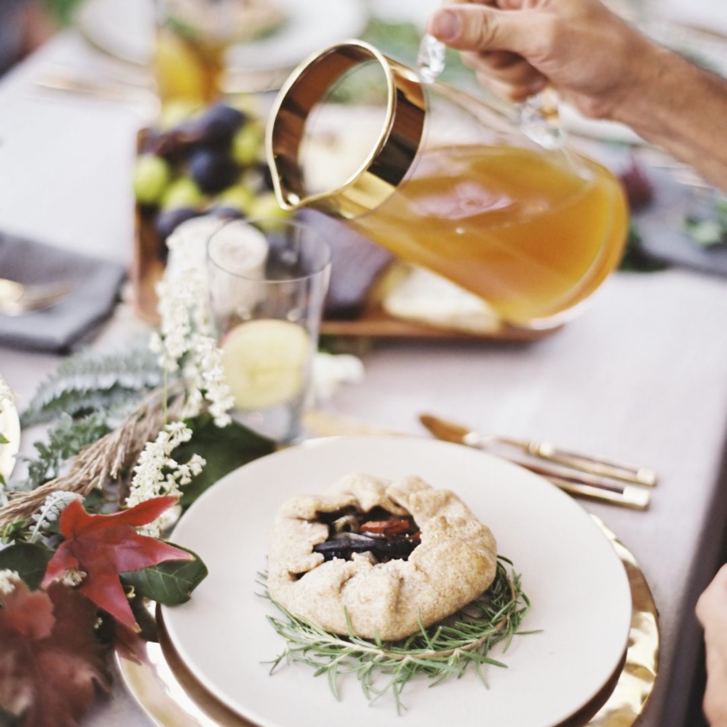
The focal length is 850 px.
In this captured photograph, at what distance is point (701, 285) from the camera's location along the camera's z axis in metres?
1.17

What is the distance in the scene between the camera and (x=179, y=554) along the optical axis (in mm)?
603

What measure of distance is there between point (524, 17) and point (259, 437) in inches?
20.4

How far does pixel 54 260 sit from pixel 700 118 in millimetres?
827

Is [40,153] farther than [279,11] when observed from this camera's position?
No

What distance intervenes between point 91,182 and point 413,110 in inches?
28.7

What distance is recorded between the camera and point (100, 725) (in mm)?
575

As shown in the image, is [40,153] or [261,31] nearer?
[40,153]

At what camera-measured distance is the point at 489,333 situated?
1.02 metres

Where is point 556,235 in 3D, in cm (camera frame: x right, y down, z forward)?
(19, -13, 85)

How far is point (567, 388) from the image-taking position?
0.99m

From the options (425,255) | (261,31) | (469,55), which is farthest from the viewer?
(261,31)

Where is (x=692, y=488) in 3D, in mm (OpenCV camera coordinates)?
(328, 125, 853)

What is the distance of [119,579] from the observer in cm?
60

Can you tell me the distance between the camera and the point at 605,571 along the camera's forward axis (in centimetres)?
66

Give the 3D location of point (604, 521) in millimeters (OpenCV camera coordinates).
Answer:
(223, 146, 791)

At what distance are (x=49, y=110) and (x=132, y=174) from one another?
0.98 feet

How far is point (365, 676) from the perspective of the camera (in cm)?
57

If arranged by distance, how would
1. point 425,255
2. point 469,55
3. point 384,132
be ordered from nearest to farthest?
point 384,132 → point 425,255 → point 469,55

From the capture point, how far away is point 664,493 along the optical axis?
840 mm

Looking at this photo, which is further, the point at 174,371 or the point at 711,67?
the point at 711,67

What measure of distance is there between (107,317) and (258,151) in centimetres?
35

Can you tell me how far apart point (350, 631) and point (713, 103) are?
0.83 m
